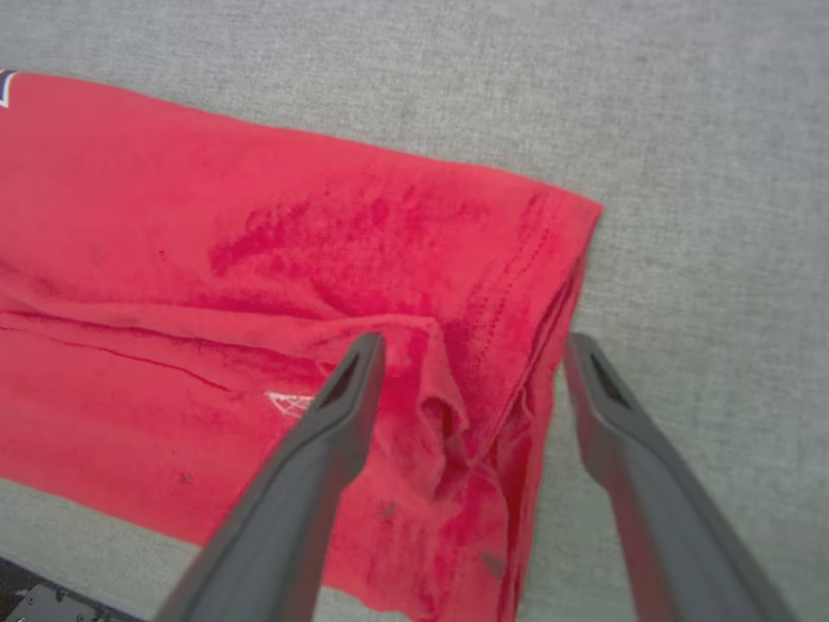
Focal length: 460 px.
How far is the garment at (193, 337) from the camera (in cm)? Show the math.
Real size ≈ 14.3 cm
Edges: (153, 528), (240, 121)
Apparent size = sqrt((240 - 153)^2 + (528 - 121)^2) = 416 px
Distance from the camera = focal length * real size / apparent size = 460 * 14.3 / 416 = 15.8 cm
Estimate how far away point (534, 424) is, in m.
0.140
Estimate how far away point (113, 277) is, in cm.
15.9
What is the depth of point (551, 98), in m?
0.151
